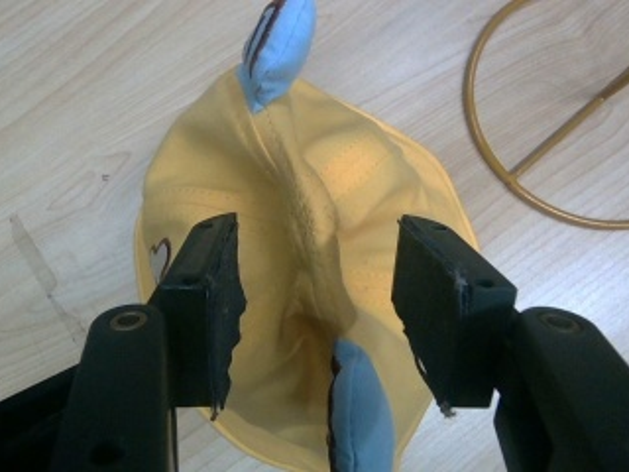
the camera and the spot at (565, 307) more than 16 centimetres apart?
=> Yes.
What's the range from the camera to the spot at (576, 242)?
=> 26.0 centimetres.
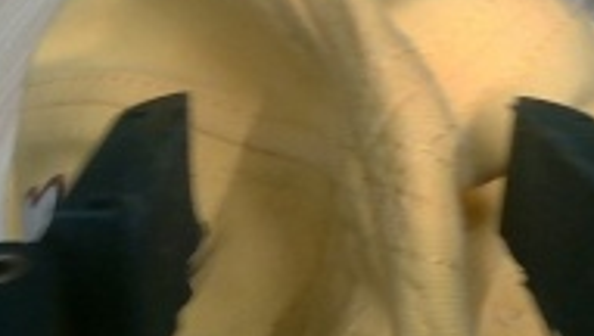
the camera and the spot at (125, 275) more than 10 centimetres apart?
=> No.
What's the range from the camera to the spot at (564, 331)?
=> 9.0 centimetres.
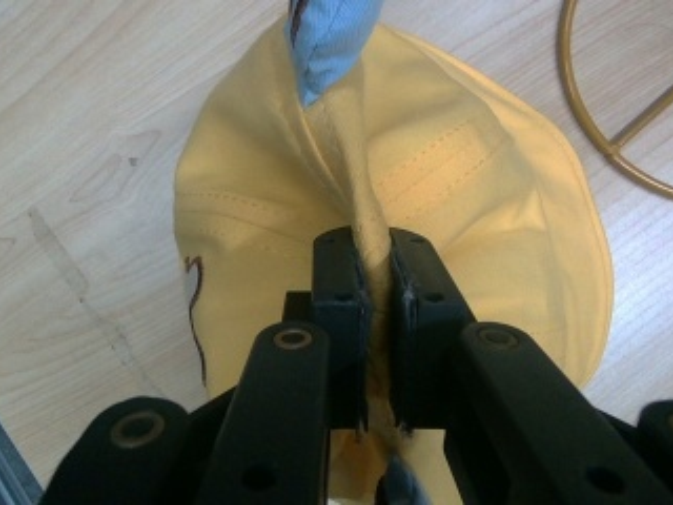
the camera and the spot at (38, 236) more than 13 centimetres apart?
=> Yes.
What's the range from the camera to the spot at (280, 333)?
=> 7.5 centimetres.
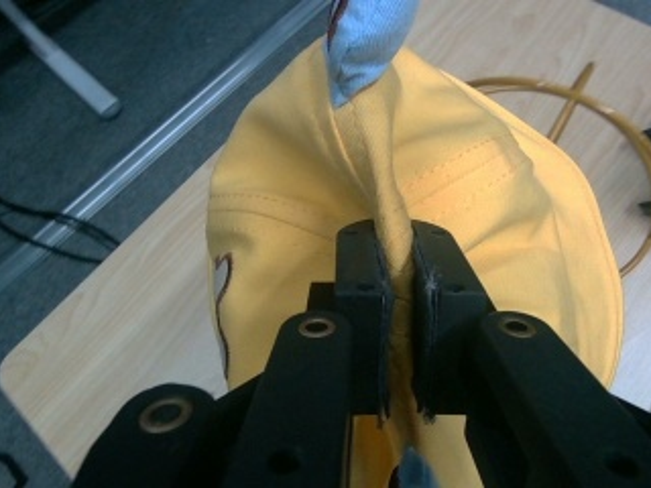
the camera and the spot at (426, 53) more than 33 centimetres apart?
=> Yes.
What's the range from the camera to the spot at (505, 43)?
=> 54.4 centimetres.
